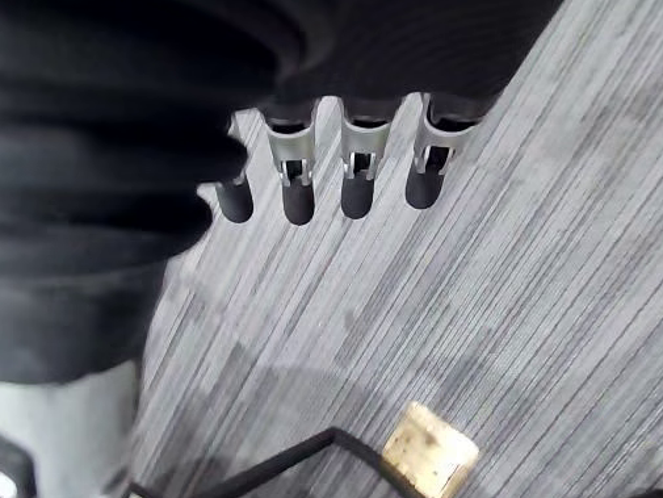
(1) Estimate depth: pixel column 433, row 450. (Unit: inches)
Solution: About 23 in
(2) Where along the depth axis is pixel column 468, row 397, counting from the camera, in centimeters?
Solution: About 58 cm
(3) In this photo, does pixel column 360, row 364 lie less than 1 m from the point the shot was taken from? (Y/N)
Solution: Y
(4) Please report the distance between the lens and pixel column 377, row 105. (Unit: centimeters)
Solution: About 12 cm
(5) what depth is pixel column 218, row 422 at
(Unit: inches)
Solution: About 30 in
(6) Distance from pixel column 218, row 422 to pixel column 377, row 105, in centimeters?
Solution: About 80 cm
